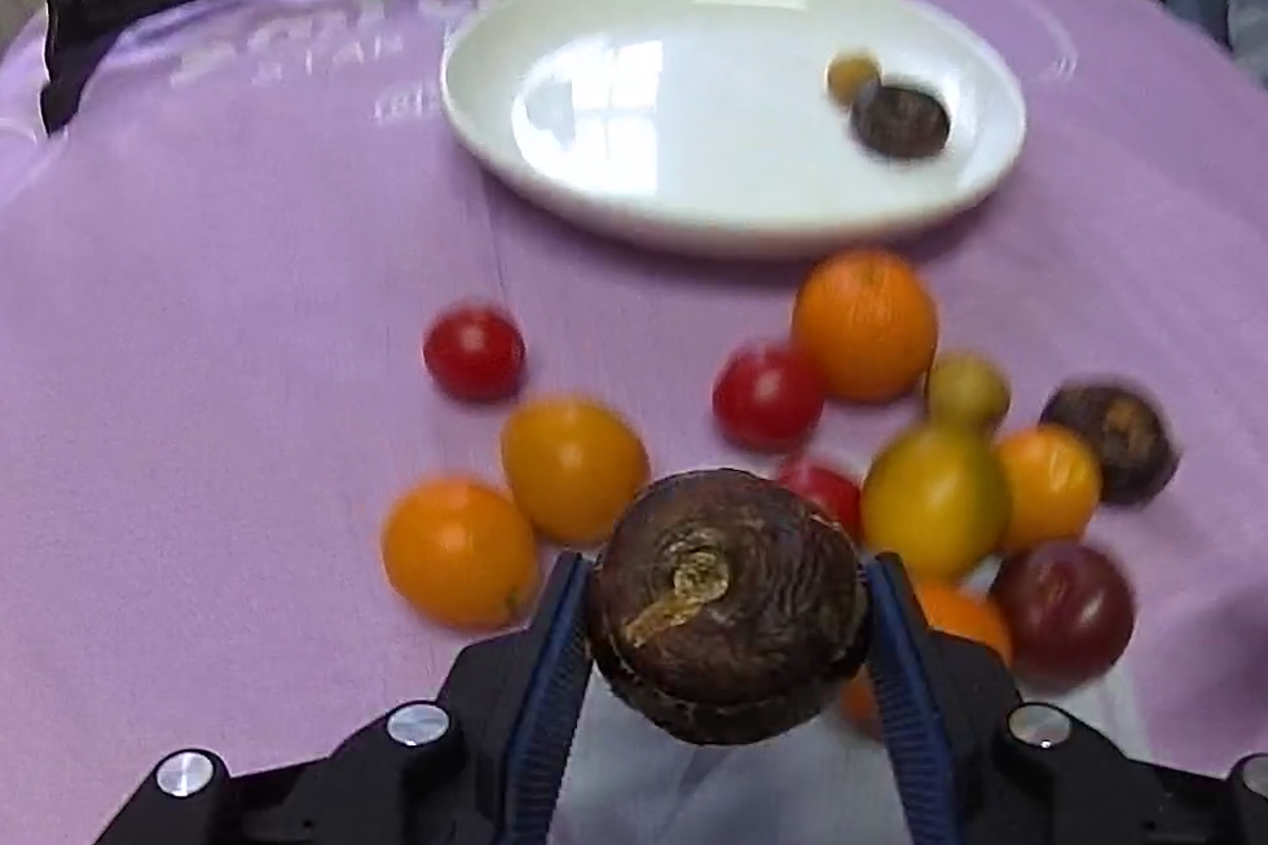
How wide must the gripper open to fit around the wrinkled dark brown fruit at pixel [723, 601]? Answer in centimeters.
4.0 cm
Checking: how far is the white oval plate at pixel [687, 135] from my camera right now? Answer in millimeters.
331 mm
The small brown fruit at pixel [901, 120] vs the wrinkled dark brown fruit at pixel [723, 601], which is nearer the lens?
the wrinkled dark brown fruit
